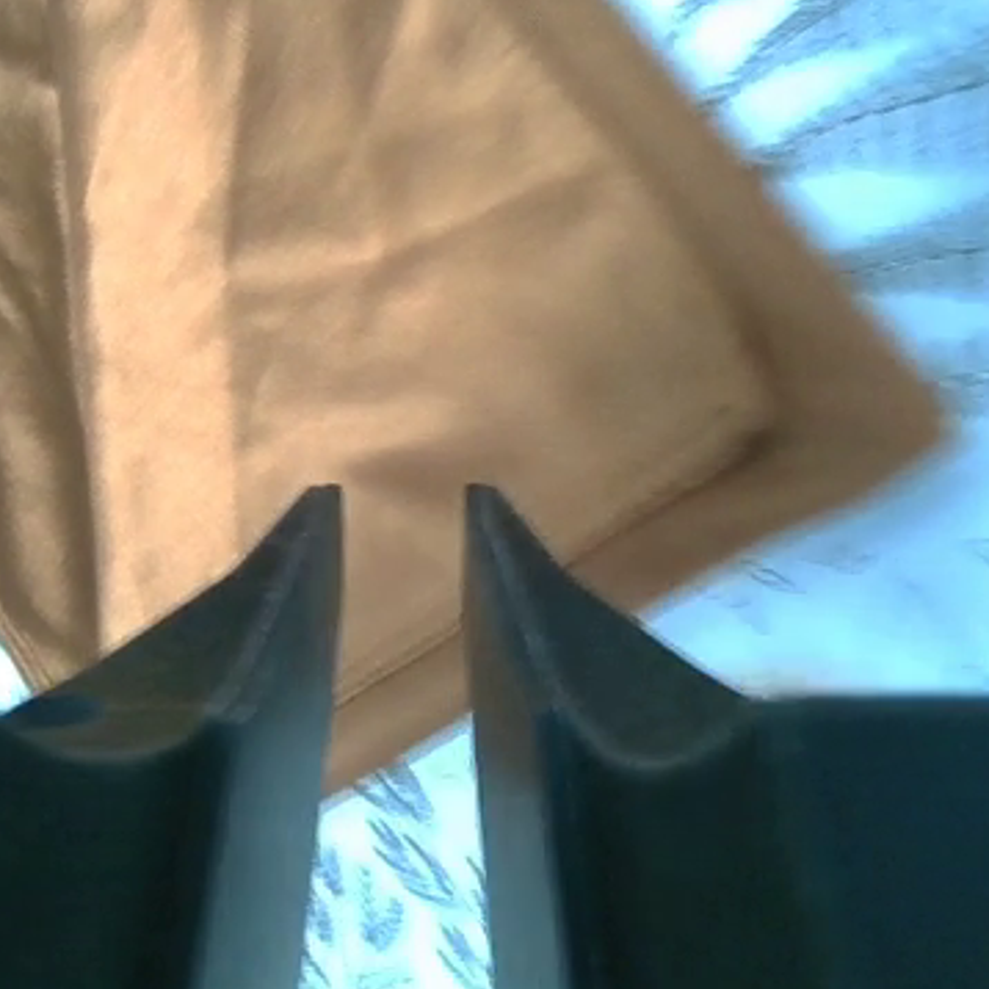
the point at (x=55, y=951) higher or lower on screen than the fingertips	Lower.
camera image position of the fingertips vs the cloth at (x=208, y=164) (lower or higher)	Lower.
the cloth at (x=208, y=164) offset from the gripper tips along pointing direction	3 inches.
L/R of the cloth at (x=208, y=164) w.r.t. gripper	Left.
